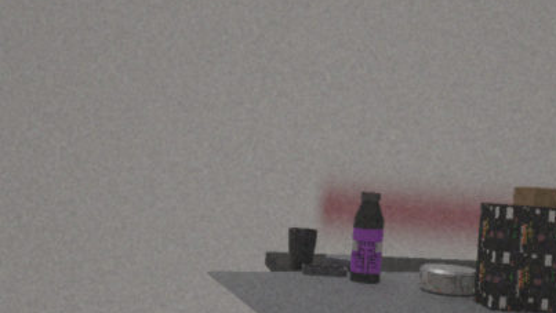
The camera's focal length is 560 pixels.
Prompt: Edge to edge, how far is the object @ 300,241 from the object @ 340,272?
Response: Around 1.3 centimetres

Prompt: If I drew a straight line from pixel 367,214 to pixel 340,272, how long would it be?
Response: Around 10.9 centimetres

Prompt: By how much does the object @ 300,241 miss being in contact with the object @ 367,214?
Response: Around 9.2 centimetres

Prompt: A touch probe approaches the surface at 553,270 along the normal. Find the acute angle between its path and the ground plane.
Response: Around 0°

